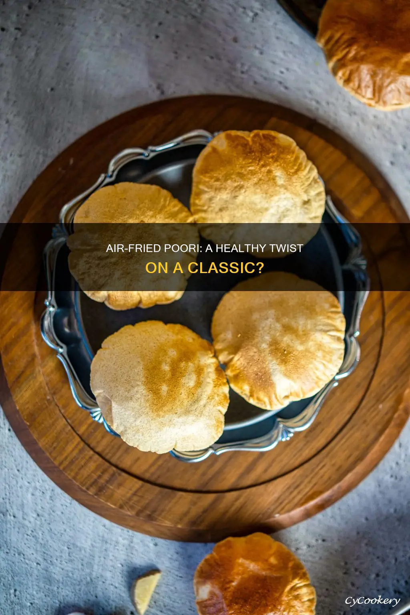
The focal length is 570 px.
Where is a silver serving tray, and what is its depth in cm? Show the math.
Location: (77, 305)
Edges: (53, 234), (338, 381)
Apparent size = √((338 − 53)² + (381 − 234)²) = 321 px
Real size ≈ 25.0 cm
Depth = focal length × real size ÷ apparent size = 570 × 25.0 ÷ 321 = 44.4 cm
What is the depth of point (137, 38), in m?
0.494
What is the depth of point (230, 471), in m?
0.453
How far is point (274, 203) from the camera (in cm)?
42.2
